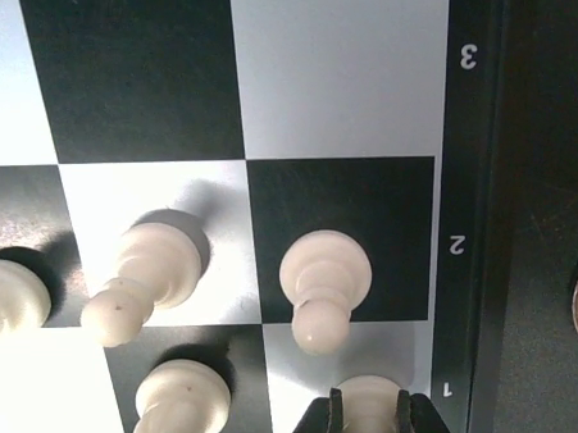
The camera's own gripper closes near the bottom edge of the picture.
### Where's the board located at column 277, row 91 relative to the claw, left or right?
left

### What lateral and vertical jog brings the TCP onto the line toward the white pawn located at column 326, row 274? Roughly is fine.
left: 0.01m; up: 0.03m

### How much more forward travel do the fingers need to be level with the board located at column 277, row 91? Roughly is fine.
0.01m

